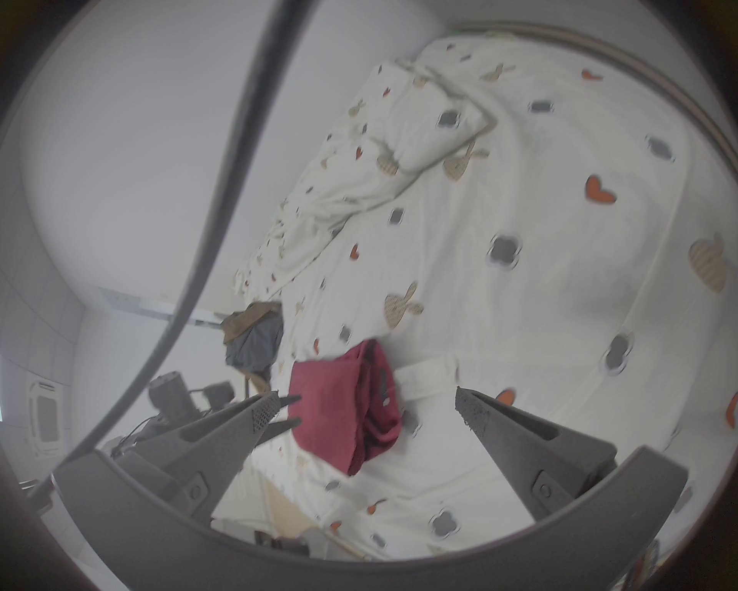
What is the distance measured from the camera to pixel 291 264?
74.7cm

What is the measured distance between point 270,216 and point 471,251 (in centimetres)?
118.4

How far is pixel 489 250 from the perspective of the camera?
0.232 meters

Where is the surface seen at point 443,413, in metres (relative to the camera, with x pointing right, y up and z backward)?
(0.101, -0.157, -0.233)

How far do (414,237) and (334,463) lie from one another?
39.7 cm

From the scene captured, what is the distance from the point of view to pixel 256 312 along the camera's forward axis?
79.0cm

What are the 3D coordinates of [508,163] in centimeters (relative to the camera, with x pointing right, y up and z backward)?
(20.1, 19.0, -21.6)

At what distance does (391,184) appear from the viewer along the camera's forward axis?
36.3 centimetres

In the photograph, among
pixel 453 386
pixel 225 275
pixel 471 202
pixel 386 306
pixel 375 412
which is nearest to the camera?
pixel 453 386

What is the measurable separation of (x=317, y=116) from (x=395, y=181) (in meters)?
0.679

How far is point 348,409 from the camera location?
281mm

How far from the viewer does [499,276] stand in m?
0.217

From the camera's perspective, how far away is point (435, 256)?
0.974 feet

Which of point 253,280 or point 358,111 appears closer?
point 358,111

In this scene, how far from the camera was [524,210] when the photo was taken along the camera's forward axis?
0.198 metres

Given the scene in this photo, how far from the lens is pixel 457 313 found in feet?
0.828

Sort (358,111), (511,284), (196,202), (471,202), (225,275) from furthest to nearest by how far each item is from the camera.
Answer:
(225,275) > (196,202) > (358,111) > (471,202) > (511,284)

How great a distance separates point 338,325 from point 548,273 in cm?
40.9

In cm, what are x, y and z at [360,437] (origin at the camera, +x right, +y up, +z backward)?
(-1.2, -20.6, -25.5)

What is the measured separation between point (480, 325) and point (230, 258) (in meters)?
1.636

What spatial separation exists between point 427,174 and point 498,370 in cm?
34.8

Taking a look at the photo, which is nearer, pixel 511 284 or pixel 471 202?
pixel 511 284
